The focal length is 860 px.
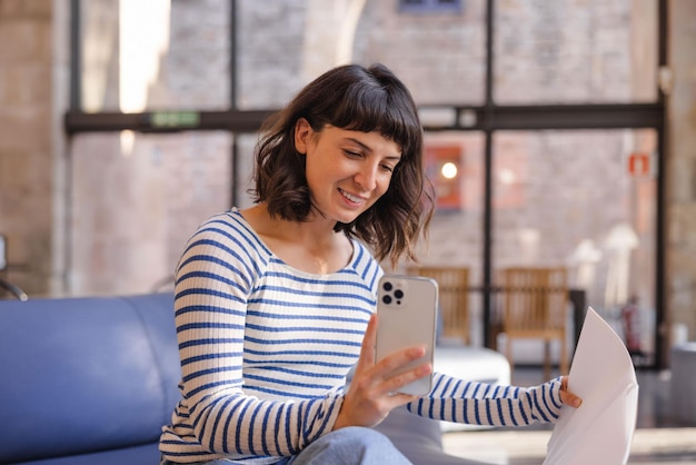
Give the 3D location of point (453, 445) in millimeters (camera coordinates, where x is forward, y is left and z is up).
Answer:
(4711, -578, -1172)

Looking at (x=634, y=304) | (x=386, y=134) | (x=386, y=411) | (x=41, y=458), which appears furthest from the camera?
(x=634, y=304)

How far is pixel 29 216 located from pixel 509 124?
16.0 feet

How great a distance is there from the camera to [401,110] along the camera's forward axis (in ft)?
4.97

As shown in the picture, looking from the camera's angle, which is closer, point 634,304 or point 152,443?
point 152,443

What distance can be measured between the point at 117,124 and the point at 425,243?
24.4 feet

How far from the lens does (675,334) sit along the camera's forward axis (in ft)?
23.6

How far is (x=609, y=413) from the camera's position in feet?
4.42

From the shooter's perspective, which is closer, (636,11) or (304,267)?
(304,267)

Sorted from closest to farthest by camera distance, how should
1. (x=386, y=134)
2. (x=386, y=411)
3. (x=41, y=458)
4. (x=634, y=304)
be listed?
(x=386, y=411) < (x=386, y=134) < (x=41, y=458) < (x=634, y=304)

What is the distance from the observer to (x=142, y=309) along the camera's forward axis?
2.63 meters

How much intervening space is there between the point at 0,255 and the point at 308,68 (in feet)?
11.4

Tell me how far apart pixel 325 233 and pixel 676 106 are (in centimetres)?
701

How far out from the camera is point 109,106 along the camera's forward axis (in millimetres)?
8930

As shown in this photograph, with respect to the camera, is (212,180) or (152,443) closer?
(152,443)

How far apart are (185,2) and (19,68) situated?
5.90 feet

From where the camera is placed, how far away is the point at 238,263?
1444mm

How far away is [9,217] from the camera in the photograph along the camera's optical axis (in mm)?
8617

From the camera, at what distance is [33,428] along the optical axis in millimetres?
2170

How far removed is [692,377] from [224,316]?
16.0ft

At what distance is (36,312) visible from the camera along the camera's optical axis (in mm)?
2303

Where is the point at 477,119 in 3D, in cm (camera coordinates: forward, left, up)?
(828, -125, 109)

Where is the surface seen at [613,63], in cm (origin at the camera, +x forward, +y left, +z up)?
(824, -255, 162)
